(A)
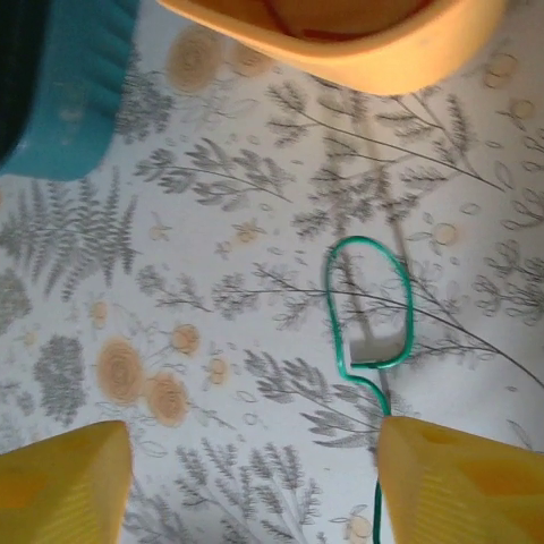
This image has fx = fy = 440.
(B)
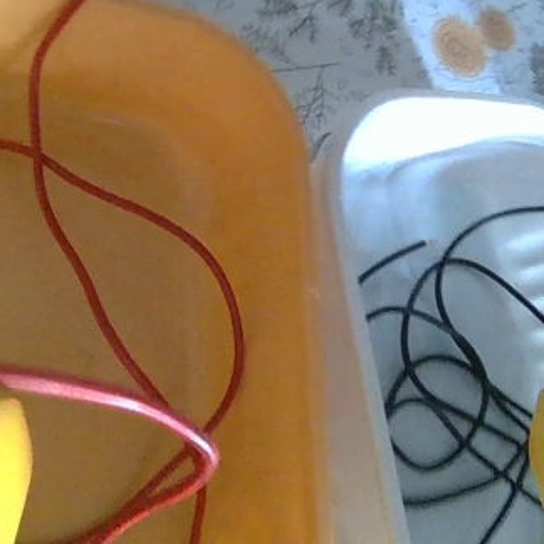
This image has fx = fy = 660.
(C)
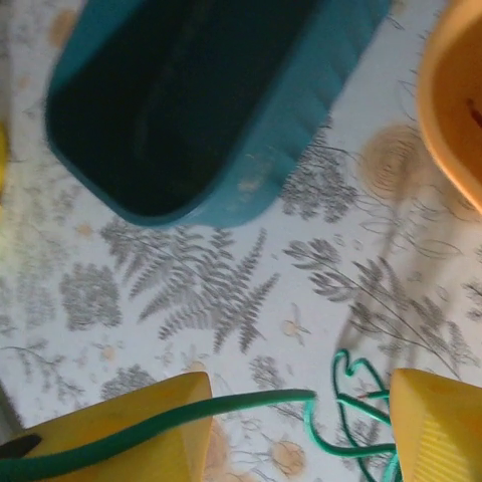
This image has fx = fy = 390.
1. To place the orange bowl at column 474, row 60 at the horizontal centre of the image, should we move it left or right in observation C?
Left.
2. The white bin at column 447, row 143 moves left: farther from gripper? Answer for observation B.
No.
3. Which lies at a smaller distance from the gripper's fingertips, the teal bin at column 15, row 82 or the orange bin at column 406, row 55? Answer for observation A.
The orange bin.
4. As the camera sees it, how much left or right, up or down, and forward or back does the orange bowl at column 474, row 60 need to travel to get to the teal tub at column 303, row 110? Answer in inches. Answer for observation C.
Left by 2.6 inches / down by 0.3 inches / forward by 1.4 inches.
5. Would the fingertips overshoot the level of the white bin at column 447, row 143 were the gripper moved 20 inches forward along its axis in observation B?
Yes.
